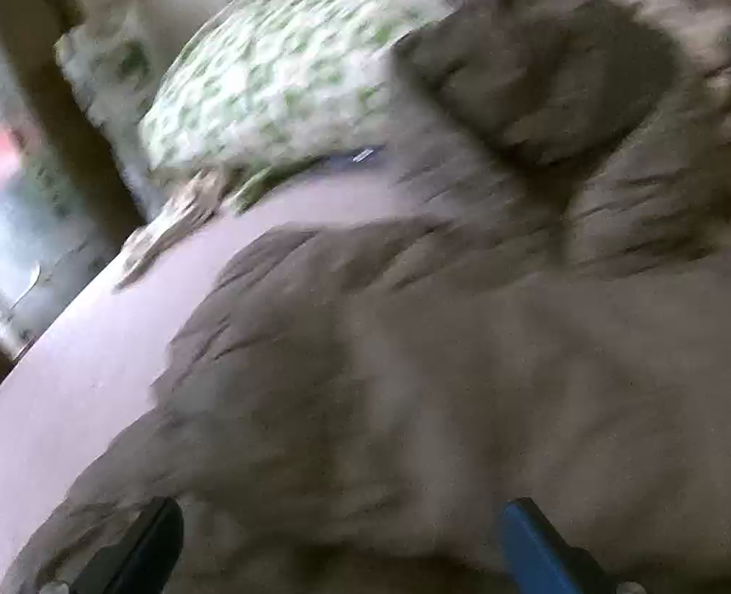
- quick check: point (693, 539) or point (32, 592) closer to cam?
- Point (693, 539).
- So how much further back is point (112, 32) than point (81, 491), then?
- 48.2 centimetres.
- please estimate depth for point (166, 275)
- 50.7 centimetres.
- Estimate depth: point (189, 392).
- 25.0 centimetres.
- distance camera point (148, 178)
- 86.6 centimetres.
